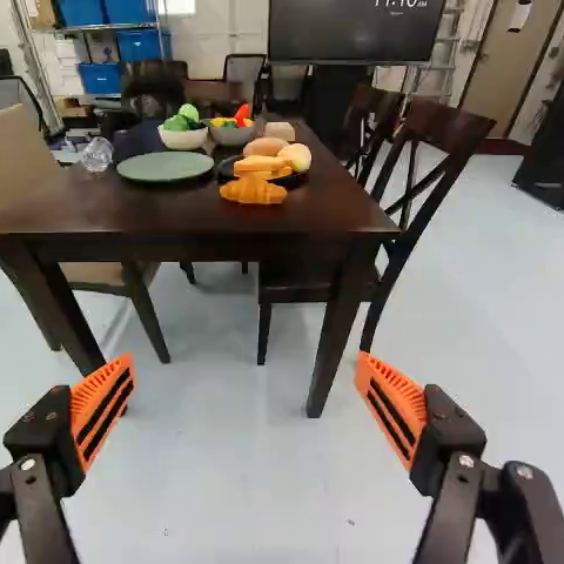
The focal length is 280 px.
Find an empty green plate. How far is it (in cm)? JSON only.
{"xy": [165, 167], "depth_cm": 74.2}
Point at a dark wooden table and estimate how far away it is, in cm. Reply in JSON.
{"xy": [174, 217], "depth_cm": 53.2}
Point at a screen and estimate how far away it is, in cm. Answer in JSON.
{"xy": [355, 32], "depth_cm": 286.7}
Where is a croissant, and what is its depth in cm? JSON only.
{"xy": [254, 192], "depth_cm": 56.5}
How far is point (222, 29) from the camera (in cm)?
318.1
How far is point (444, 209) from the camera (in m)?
2.264
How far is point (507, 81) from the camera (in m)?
3.764
